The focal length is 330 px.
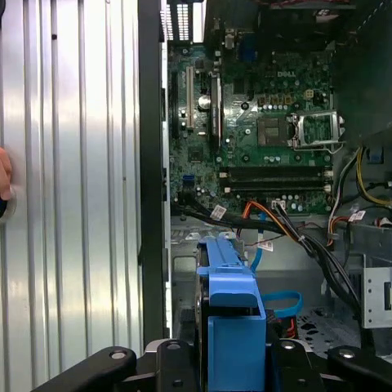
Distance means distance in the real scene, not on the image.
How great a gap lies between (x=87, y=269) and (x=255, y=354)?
40.9 cm

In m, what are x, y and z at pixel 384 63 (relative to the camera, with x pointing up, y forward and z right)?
(0.144, 0.344, 0.204)

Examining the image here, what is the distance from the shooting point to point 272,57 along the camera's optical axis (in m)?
0.465

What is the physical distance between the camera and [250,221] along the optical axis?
0.399 metres

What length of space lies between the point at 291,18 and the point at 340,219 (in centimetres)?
25.9

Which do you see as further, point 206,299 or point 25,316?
point 25,316

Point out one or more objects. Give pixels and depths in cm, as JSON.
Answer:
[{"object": "blue bracket", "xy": [231, 303], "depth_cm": 11.7}]

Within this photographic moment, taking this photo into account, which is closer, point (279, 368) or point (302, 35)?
point (279, 368)

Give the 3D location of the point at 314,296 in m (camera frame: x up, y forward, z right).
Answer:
(-0.151, 0.476, 0.176)

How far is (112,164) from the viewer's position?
480mm

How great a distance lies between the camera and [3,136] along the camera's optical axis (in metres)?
0.480

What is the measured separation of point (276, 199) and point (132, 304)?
258 millimetres

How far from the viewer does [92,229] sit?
478 mm

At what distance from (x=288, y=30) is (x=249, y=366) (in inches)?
14.34

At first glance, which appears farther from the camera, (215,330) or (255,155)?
(255,155)

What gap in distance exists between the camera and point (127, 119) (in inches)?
18.97

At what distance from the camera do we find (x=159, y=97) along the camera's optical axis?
12.09 inches

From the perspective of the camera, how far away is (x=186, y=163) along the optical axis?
18.13 inches
